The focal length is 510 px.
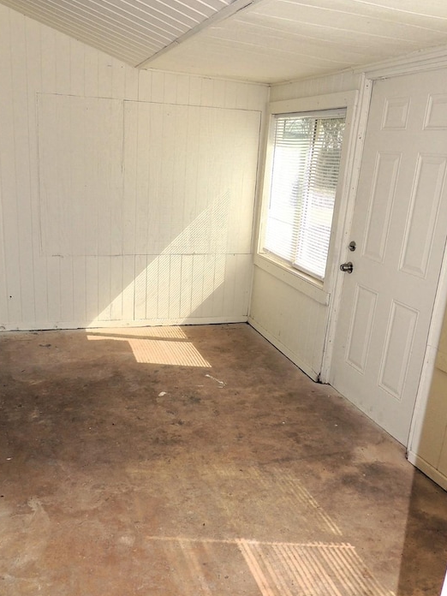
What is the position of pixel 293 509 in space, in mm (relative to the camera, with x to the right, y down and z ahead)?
(354, 1078, 2611)

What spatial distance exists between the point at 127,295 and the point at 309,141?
86.8 inches

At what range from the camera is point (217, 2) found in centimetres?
240

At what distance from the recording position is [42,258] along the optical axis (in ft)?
15.0

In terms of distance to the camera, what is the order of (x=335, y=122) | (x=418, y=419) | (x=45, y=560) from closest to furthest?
(x=45, y=560)
(x=418, y=419)
(x=335, y=122)

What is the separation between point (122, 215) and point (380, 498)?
10.6ft

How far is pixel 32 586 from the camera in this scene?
204 centimetres

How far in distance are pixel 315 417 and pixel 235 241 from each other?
2.23 m

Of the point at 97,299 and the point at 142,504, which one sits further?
the point at 97,299

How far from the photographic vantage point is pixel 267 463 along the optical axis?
2.99m

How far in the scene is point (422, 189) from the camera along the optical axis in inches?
120

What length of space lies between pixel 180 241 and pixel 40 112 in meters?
1.68

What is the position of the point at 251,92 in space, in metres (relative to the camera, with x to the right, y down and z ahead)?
(0.26, -1.95, 4.87)

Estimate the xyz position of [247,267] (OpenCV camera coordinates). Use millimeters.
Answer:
(252, -317, 5338)

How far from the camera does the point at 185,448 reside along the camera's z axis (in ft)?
10.1

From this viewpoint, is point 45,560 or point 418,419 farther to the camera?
point 418,419

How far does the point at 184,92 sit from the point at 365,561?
397 centimetres

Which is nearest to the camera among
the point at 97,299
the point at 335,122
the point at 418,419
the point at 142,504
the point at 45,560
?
the point at 45,560

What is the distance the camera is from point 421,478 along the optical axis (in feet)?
9.77

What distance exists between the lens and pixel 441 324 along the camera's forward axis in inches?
114

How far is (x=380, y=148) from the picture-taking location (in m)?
3.41

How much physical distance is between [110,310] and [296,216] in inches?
78.2
